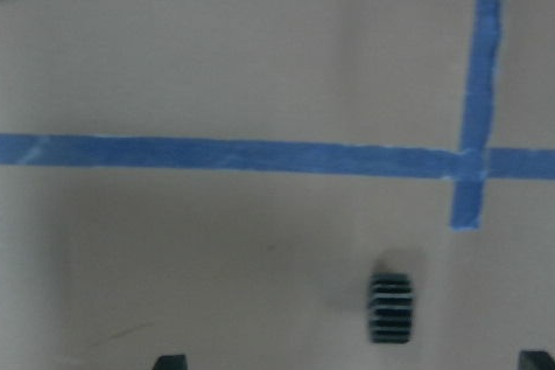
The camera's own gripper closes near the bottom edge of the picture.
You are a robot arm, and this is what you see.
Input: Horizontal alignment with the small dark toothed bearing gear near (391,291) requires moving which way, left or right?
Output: Right.
